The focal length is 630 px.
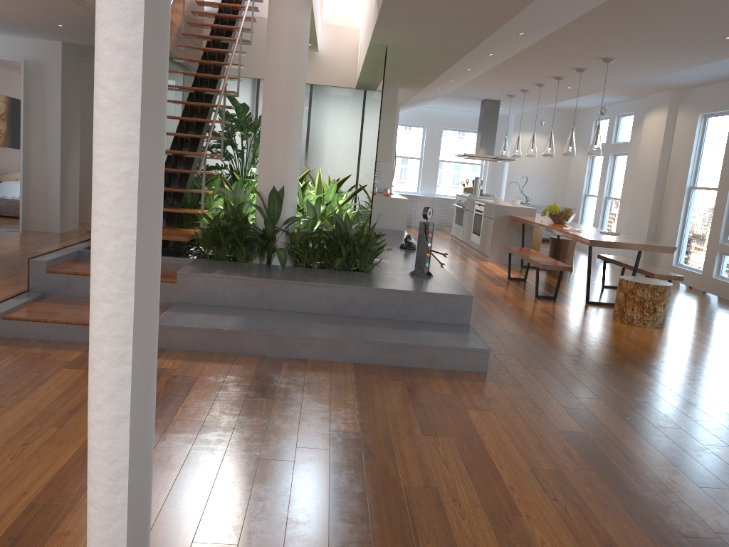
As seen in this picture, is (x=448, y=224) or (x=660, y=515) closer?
(x=660, y=515)

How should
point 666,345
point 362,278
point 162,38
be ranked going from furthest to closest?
1. point 666,345
2. point 362,278
3. point 162,38

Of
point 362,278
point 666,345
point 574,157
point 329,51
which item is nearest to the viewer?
point 362,278

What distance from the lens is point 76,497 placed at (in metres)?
2.18

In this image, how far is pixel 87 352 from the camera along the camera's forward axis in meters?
3.67

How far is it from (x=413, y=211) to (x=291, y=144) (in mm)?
9089

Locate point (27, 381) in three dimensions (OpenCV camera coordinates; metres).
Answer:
(-1.68, 0.54, 3.16)

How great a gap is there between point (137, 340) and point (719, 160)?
9.03 m

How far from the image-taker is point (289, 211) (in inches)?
198

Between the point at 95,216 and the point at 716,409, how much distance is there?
3792mm

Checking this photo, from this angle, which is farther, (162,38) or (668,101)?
(668,101)

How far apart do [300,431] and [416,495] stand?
0.68m

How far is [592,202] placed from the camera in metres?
12.2

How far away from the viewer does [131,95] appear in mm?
925

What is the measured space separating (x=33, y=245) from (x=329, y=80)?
4435mm

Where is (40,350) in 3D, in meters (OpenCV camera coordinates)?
(-1.86, 0.44, 3.62)

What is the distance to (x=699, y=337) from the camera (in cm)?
556

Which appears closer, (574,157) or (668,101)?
(668,101)

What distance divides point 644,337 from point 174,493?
434 cm

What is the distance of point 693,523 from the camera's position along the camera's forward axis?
2388 mm

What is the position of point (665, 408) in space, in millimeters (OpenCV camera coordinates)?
(1734, 778, 3639)

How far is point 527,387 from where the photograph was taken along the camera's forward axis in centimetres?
377

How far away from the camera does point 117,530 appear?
1.04 m
